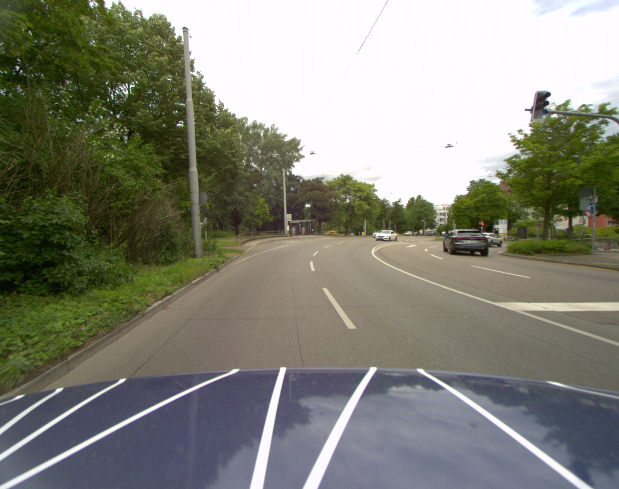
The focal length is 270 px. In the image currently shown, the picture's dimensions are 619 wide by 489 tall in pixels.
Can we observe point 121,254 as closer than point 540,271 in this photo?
Yes

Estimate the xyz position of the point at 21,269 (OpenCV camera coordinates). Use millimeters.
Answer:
(-4544, 407, 3812)

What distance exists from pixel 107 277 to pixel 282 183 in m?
43.5

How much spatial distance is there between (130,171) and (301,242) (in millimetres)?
22735

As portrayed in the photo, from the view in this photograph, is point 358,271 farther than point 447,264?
No

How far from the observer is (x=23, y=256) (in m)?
3.74

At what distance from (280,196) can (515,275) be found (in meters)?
43.9

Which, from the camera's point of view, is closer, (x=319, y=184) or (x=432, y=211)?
(x=319, y=184)

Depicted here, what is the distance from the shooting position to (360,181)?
5383 cm

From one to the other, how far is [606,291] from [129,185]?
13.5 metres

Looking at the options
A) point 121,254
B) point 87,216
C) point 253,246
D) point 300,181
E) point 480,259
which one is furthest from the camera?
point 300,181

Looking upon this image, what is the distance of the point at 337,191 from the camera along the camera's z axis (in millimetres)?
50821

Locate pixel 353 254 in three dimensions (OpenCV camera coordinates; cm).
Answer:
(286, 65, 1843)

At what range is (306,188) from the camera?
50.1 m

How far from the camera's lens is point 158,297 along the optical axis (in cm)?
573

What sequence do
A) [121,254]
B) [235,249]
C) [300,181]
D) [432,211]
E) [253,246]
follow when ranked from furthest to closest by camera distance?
[432,211] → [300,181] → [253,246] → [235,249] → [121,254]

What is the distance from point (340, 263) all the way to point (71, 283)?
1087 cm

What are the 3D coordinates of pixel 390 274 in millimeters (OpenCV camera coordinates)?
(3058, 1132, 10645)

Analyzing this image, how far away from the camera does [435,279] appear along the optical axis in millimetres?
9662

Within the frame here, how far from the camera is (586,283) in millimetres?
9034

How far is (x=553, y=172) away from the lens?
15651mm

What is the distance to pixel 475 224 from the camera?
65.4 meters

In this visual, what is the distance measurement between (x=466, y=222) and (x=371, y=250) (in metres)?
49.8
